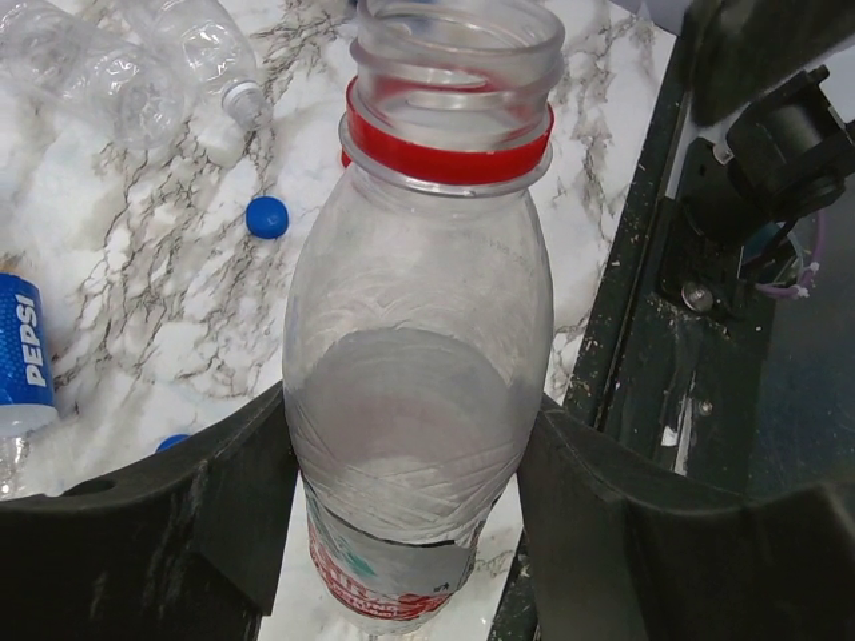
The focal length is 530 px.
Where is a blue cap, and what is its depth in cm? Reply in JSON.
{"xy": [265, 212], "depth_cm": 37.6}
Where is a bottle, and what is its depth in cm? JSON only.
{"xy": [75, 66], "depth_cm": 38.4}
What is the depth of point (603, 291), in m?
0.45
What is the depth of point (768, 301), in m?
0.47
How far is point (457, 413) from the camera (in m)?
0.09
